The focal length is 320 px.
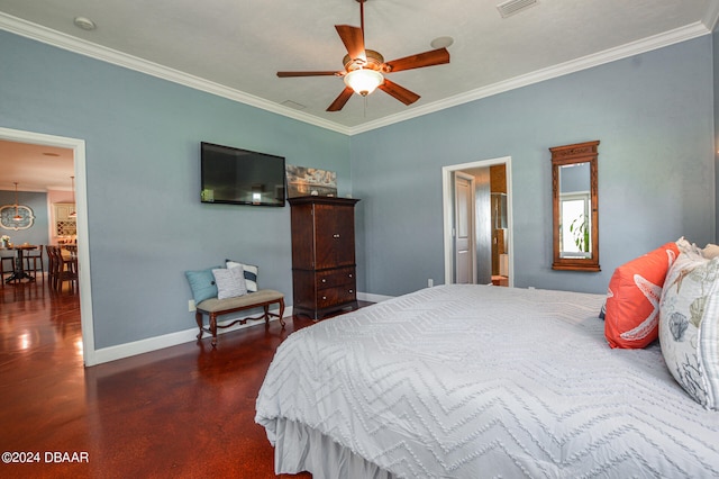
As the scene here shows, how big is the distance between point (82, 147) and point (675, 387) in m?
4.20

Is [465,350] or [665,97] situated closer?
[465,350]

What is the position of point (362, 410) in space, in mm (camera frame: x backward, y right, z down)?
(-1193, 10, 638)

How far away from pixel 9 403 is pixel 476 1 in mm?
4608

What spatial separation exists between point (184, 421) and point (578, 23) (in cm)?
440

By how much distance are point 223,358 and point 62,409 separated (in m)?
1.15

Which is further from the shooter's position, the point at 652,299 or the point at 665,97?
the point at 665,97

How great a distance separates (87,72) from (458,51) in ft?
11.7

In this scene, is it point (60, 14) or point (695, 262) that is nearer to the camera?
point (695, 262)

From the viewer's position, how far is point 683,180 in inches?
119

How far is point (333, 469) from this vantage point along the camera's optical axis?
4.54 ft

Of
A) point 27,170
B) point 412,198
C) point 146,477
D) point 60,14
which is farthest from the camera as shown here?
point 27,170

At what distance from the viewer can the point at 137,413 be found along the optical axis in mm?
2172

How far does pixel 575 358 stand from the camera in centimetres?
117

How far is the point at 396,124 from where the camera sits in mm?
5035

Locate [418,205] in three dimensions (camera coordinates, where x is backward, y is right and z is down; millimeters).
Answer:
(-4855, 894, -519)

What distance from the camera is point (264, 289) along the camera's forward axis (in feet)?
13.9

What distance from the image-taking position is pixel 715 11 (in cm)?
266

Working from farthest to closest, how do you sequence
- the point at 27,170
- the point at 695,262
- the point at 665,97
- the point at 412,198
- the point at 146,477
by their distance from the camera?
the point at 27,170, the point at 412,198, the point at 665,97, the point at 146,477, the point at 695,262

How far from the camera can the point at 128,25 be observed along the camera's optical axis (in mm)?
2717

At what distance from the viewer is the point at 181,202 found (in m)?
3.58

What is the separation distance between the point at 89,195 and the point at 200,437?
248cm

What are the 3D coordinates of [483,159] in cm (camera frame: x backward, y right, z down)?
(-419, 162, -105)
